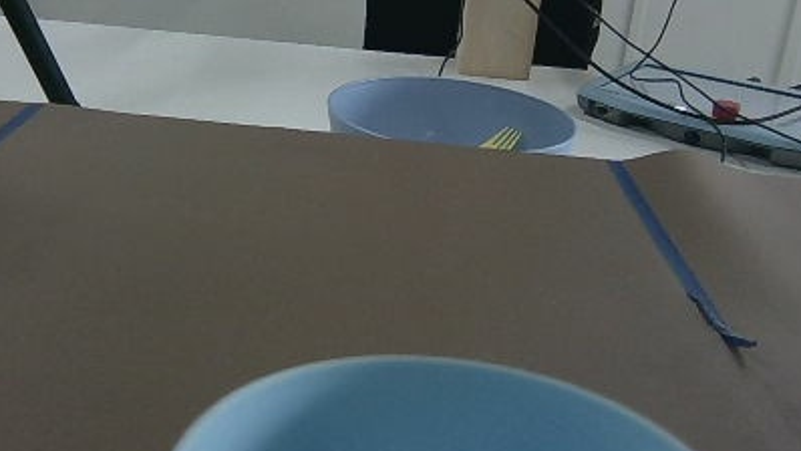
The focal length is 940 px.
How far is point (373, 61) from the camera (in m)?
1.26
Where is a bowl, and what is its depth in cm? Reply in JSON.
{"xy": [419, 109], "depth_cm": 81.5}
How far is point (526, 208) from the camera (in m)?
0.55
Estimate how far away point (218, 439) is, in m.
0.18
